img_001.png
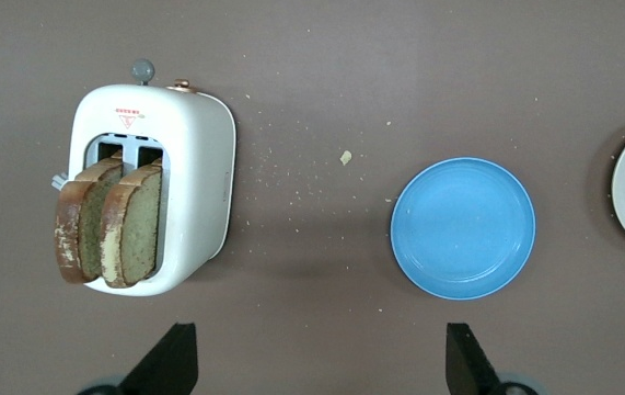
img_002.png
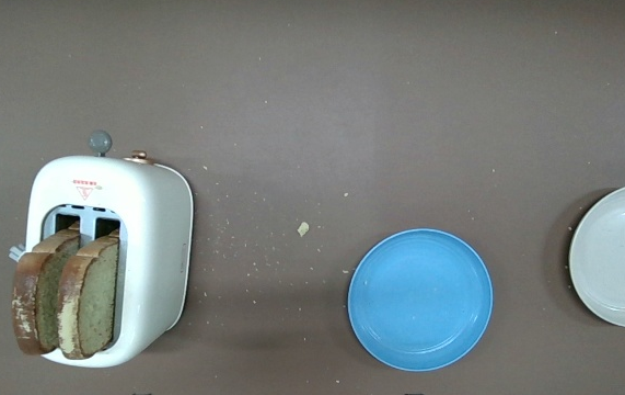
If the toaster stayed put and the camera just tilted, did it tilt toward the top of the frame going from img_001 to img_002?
yes
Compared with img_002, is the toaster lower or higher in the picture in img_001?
higher
